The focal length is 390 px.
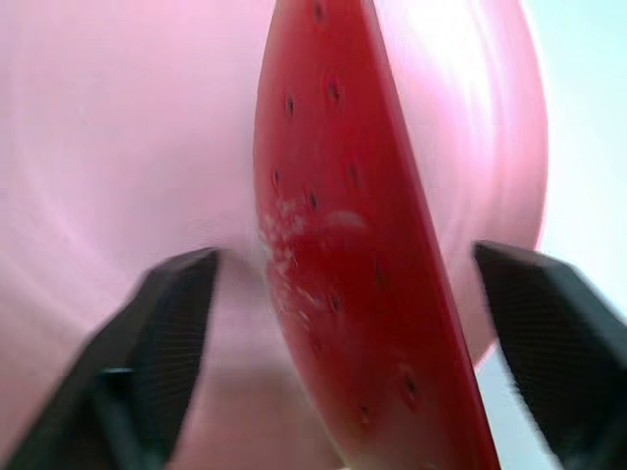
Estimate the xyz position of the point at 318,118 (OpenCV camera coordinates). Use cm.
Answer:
(0.2, -2.1, 7.2)

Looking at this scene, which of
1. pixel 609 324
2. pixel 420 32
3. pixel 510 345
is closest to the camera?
pixel 609 324

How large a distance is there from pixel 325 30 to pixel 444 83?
8.6cm

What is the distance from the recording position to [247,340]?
103 millimetres

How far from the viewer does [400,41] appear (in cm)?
13.1

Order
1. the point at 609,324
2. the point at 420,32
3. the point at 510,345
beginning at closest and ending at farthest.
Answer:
the point at 609,324 < the point at 510,345 < the point at 420,32

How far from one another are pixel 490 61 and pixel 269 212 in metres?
0.110

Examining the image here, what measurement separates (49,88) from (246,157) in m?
0.050

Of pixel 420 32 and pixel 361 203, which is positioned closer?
pixel 361 203

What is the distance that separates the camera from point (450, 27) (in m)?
0.138

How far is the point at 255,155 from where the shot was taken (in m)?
0.096

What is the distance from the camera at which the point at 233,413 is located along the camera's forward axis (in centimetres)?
9.7

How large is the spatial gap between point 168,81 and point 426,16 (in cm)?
9.3

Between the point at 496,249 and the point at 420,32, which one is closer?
the point at 496,249

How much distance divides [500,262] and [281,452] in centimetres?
7.1

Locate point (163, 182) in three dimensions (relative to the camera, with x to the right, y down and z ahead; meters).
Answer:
(-0.038, -0.014, 0.101)

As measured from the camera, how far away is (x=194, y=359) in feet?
0.269

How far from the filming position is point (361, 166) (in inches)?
2.54

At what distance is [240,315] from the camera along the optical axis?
0.341 ft

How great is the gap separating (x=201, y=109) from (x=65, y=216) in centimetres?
4.4

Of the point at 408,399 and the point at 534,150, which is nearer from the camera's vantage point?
the point at 408,399

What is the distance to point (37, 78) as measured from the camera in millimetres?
93

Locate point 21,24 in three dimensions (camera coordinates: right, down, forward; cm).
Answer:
(-6.8, -5.0, 9.1)
